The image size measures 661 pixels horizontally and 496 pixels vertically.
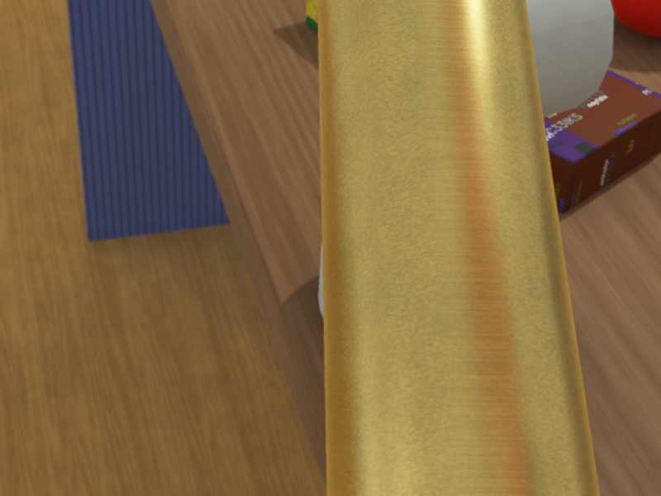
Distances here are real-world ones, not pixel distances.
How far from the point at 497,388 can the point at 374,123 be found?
2.89 inches

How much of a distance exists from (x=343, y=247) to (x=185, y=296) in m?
1.300

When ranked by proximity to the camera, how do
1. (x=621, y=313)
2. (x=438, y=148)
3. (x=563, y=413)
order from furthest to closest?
(x=621, y=313)
(x=438, y=148)
(x=563, y=413)

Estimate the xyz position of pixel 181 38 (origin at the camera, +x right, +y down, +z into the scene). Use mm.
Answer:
(-86, -121, 712)

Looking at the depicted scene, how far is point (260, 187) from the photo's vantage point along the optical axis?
1.961 ft

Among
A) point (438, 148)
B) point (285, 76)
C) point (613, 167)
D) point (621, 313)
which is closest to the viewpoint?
point (438, 148)

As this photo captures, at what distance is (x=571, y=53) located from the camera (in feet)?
1.423

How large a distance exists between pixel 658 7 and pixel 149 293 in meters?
0.972

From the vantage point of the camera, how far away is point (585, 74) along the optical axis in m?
0.444

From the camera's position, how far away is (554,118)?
1.981ft

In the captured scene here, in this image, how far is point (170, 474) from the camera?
1322mm

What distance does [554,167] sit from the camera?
22.96 inches

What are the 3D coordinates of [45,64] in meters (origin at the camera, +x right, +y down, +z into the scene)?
(-0.462, -0.297, 1.996)

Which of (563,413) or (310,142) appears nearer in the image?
(563,413)

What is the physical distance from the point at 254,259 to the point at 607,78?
21.4cm

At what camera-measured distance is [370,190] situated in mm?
273

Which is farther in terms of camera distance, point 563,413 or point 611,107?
point 611,107

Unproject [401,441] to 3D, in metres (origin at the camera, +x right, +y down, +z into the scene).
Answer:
(0.014, 0.037, 0.236)

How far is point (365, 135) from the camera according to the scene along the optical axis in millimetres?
282

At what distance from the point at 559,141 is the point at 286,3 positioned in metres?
0.237

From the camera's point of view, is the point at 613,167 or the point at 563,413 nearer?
the point at 563,413

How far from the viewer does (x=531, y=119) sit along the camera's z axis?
29.0cm
